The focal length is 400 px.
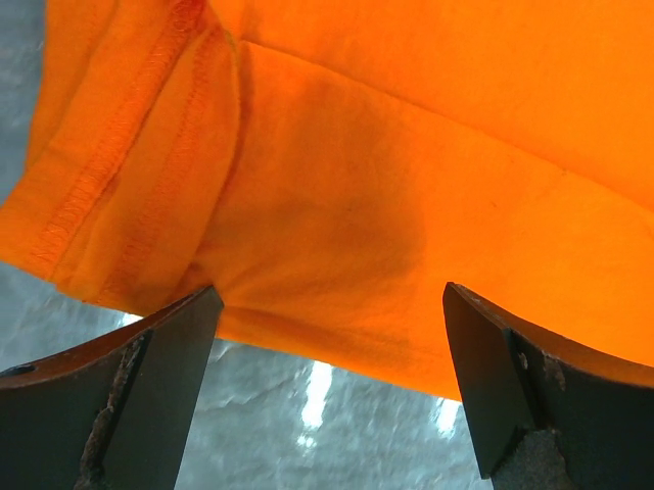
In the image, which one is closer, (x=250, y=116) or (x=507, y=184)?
(x=250, y=116)

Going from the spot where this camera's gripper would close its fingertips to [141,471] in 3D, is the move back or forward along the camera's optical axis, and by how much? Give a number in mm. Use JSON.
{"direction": "back", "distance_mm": 57}

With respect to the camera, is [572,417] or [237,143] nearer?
[572,417]

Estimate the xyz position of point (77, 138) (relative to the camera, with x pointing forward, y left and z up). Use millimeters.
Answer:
(128, 83, 35)

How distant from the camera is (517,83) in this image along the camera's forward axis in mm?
164

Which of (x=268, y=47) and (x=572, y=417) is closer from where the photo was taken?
(x=572, y=417)

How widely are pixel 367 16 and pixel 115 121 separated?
9.6 cm

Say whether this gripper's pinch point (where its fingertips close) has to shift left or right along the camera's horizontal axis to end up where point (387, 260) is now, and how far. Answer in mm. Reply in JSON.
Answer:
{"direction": "right", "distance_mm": 24}

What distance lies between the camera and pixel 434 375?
17.4 cm

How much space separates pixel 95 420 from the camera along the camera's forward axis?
0.074 m

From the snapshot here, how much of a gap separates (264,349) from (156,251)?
57 mm

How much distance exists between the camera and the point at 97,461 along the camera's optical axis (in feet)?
0.247

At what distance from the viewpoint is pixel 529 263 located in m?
0.175

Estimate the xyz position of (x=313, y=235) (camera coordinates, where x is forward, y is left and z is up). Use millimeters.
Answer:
(154, 7, 4)

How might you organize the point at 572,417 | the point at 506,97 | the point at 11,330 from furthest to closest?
the point at 506,97 > the point at 11,330 > the point at 572,417

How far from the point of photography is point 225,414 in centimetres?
16.3

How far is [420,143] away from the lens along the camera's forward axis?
0.157 metres

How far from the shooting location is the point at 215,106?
0.454 ft

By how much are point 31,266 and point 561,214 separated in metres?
0.205

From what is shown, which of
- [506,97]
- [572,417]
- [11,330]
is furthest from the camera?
[506,97]

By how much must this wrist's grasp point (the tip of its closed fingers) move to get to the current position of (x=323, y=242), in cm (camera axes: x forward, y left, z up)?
(0.6, 0.2, 2.0)

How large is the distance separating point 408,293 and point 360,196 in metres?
0.044

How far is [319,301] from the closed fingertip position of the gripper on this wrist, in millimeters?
9

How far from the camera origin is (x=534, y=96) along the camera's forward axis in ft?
0.546

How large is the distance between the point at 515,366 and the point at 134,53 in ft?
0.478

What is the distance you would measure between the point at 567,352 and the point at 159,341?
0.095 m

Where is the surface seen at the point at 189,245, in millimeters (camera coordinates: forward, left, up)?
(143, 51, 0)
